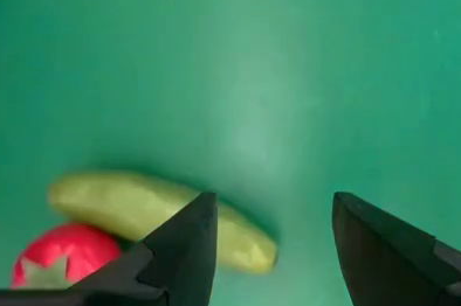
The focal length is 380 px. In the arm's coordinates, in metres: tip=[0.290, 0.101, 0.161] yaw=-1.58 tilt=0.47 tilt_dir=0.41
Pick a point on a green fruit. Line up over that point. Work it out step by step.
Green fruit: at (124, 202)
Spot straight below the gripper: (311, 189)
Gap right in the image: about -0.118 m
Gap up in the image: about -0.008 m
Image right, in the arm's axes = (cos(yaw), sin(yaw)) = (cos(-1.58), sin(-1.58)) = (-0.009, -1.000)
Image up, in the arm's axes = (-sin(yaw), cos(yaw)) = (1.000, -0.009)
Move = gap right * image right + gap up * image up = -0.118 * (-0.009, -1.000) + (-0.008) * (1.000, -0.009) = (-0.007, 0.118) m
New position = tip + move = (0.290, 0.101) + (-0.007, 0.118) = (0.283, 0.219) m
Length of the move = sqrt((-0.007)^2 + 0.118^2) = 0.118 m
Lined up before moving (within 0.02 m)? 0.118 >= 0.02, so no
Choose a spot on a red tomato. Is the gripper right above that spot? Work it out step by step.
Red tomato: at (75, 249)
Spot straight below the gripper: (311, 189)
Gap right in the image: about -0.144 m
Gap up in the image: about -0.037 m
Image right, in the arm's axes = (cos(yaw), sin(yaw)) = (cos(-1.58), sin(-1.58)) = (-0.009, -1.000)
Image up, in the arm's axes = (-sin(yaw), cos(yaw)) = (1.000, -0.009)
Move = gap right * image right + gap up * image up = -0.144 * (-0.009, -1.000) + (-0.037) * (1.000, -0.009) = (-0.036, 0.144) m
New position = tip + move = (0.290, 0.101) + (-0.036, 0.144) = (0.254, 0.245) m
Length of the move = sqrt((-0.036)^2 + 0.144^2) = 0.148 m
Lined up (within 0.02 m)? 0.148 >= 0.02, so no
